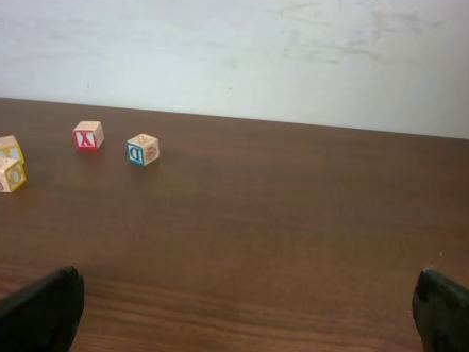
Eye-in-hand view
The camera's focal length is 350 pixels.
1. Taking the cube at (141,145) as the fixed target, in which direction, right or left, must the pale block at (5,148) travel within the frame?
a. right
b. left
a. right
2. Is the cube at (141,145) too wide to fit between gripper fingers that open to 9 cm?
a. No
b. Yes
a. No
